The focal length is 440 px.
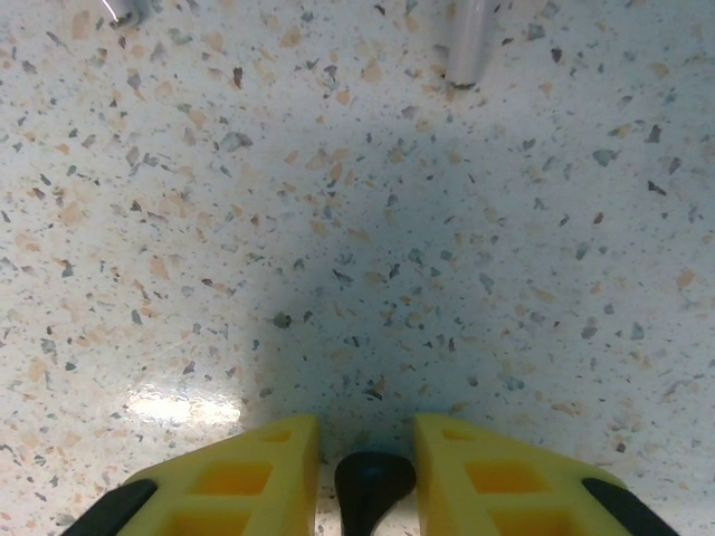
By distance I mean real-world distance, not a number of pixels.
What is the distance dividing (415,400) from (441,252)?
32 millimetres

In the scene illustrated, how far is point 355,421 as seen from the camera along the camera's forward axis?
0.094m

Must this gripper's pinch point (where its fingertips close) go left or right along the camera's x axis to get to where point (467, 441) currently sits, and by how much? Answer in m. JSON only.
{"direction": "right", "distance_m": 0.017}

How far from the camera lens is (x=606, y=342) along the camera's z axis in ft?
0.293

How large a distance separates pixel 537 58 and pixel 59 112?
0.304ft

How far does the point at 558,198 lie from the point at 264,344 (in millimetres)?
66

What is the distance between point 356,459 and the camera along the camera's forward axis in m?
0.090

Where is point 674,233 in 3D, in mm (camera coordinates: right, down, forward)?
(62, -8, 85)

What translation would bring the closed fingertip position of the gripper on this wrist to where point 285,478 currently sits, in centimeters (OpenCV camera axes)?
(-1.2, -0.4, -2.8)

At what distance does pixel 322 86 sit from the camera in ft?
0.271

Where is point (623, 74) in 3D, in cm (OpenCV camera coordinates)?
(4.9, -3.7, 8.1)

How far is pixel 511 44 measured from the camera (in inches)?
3.17

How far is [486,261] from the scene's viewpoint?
8.7 centimetres

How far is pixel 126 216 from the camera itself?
0.088 metres

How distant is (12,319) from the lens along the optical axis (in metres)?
0.092

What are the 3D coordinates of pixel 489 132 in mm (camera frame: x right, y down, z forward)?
(25, -27, 83)

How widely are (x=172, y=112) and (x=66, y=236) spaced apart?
34 millimetres

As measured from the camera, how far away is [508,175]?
3.32 inches

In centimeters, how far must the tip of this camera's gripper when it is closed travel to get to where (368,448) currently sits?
0.4

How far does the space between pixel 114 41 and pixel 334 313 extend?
6.7 cm

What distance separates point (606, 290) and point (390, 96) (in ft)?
0.189
